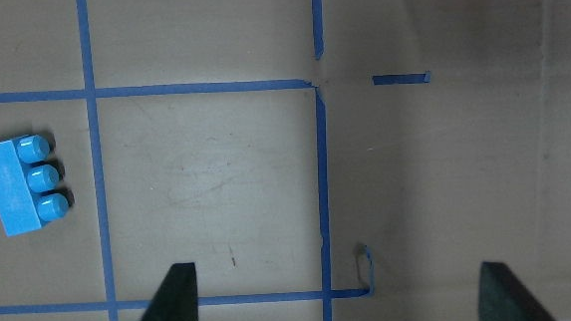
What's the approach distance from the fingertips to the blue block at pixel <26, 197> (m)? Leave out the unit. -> 0.299
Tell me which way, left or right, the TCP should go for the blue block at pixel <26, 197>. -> left
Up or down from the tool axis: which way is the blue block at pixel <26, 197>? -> down
